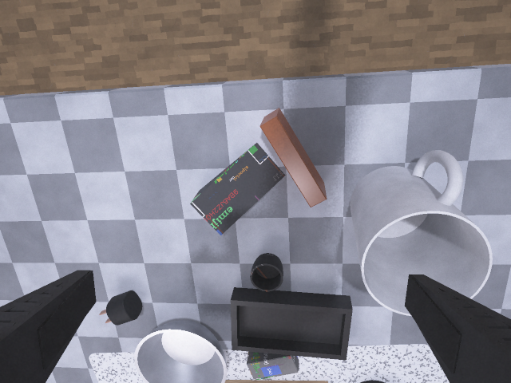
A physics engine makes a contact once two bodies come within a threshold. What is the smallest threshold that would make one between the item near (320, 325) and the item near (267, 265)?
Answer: Around 1.6 cm.
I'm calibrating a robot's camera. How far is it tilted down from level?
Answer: Around 67 deg.
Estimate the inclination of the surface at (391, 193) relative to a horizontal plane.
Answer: Around 87 deg.
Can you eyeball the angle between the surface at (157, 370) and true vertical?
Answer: Around 27 deg.
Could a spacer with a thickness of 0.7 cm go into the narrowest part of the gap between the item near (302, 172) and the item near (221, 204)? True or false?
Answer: True.
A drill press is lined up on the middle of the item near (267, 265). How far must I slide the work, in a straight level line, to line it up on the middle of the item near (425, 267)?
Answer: Around 14.5 cm.
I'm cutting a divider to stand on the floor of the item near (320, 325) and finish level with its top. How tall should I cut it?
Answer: Around 1.6 cm.
